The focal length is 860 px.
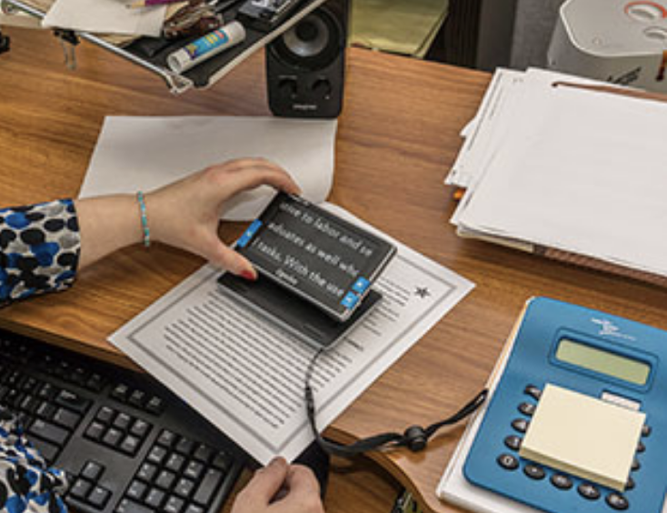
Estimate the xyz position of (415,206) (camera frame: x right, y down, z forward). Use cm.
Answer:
(10, -6, 103)

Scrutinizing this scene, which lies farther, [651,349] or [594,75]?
[594,75]

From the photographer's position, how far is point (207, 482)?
885mm

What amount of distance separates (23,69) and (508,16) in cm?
141

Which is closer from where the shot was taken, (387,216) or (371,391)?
(371,391)

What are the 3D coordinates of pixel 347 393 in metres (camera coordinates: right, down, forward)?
(0.01, 0.13, 0.84)

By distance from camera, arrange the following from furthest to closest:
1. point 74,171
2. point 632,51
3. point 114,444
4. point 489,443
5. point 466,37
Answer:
point 466,37
point 632,51
point 74,171
point 114,444
point 489,443

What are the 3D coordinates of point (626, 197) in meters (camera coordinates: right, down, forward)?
(0.33, -0.07, 0.96)

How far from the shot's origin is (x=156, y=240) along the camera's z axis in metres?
1.00

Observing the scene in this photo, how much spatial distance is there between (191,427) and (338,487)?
0.17 m

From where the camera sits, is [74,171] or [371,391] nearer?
[371,391]

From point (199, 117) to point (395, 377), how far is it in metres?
0.51

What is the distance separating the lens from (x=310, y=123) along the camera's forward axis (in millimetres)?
1152

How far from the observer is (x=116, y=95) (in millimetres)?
1216

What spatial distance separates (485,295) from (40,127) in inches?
25.3

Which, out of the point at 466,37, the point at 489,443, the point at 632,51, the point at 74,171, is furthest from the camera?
the point at 466,37

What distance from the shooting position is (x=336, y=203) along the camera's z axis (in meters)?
1.04

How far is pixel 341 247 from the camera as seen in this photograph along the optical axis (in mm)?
914

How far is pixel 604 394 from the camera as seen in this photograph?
785 millimetres

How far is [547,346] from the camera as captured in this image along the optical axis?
0.83m

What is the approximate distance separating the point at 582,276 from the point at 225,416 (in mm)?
414

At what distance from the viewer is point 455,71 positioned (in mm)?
1229

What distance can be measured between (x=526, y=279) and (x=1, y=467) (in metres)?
0.57
